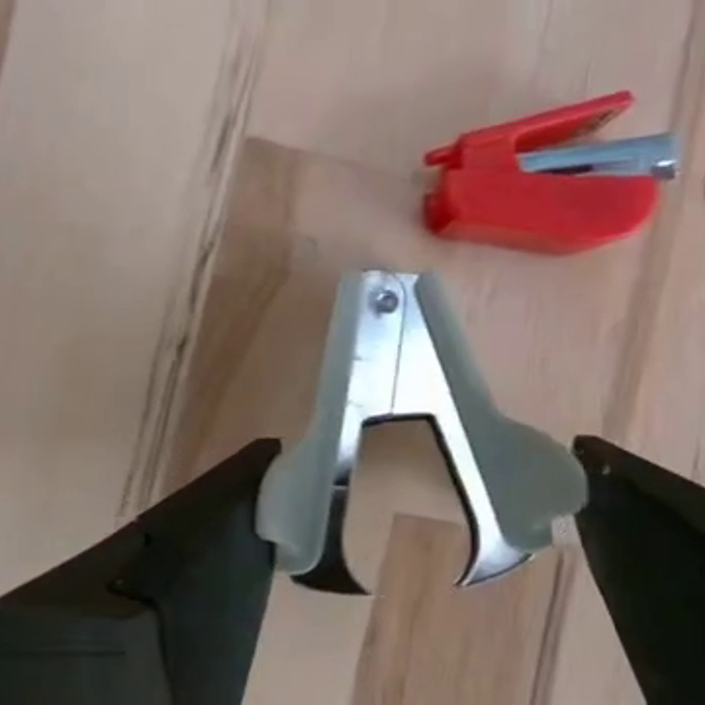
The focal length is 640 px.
Query: Camera view: the small red stapler left or right of the gripper? Tell me briefly.
Result: Confirmed: right.
Query: does the pale grey stapler remover fall within 3 centimeters of gripper tips
Result: yes
Query: Gripper-frame vertical error to the small red stapler? Answer in a sentence.
Result: I'd say 5 centimeters up.
